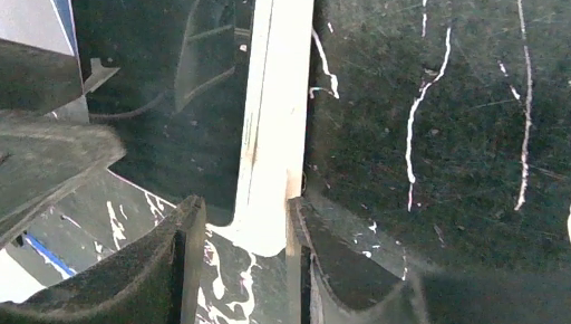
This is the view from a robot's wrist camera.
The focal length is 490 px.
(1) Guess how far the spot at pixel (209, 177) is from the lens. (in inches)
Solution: Approximately 6.8 inches.
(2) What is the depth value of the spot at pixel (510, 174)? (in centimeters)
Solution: Approximately 11.9 centimeters.
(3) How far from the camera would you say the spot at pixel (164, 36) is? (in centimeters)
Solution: Approximately 15.4 centimeters.
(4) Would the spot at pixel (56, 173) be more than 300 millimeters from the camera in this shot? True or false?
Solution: False.
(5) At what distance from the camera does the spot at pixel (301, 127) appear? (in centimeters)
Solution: Approximately 14.8 centimeters.
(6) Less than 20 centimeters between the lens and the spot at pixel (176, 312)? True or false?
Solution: True.
